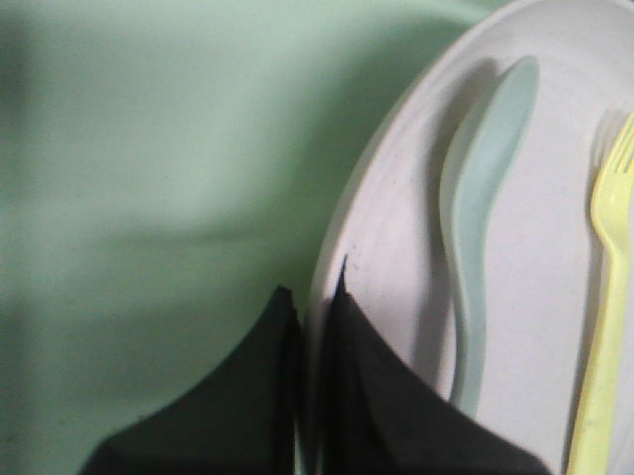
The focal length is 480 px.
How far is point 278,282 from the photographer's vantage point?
15.7 cm

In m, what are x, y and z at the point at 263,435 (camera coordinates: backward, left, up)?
(-0.062, 0.007, -0.028)

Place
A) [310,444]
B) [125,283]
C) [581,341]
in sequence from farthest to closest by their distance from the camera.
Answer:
[581,341] → [125,283] → [310,444]

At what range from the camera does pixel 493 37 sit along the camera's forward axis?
16.0 cm

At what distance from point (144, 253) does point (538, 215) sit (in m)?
0.145

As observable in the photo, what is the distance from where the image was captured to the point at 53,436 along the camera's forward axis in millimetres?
120

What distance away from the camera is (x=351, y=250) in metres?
0.141

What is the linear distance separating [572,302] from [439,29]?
0.127 meters

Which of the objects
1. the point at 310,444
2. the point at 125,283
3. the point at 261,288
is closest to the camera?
the point at 310,444

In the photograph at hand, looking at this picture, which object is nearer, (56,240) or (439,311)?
(56,240)

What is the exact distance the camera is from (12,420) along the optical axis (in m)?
0.113

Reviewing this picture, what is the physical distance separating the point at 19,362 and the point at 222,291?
5.3 cm

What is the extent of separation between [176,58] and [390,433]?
12.0 centimetres

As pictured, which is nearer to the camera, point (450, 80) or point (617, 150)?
point (450, 80)

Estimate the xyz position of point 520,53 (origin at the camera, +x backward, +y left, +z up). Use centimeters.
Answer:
(-17.1, -7.1, 5.7)

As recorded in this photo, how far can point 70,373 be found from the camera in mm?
123

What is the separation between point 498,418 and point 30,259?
0.165 metres

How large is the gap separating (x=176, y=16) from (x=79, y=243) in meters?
0.071

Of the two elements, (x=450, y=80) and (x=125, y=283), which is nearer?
(x=125, y=283)

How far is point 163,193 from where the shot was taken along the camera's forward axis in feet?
0.454

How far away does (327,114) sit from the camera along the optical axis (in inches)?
6.78

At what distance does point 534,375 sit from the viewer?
0.193 metres

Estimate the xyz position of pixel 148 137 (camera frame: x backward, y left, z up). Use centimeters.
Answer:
(-13.7, 4.8, 2.2)
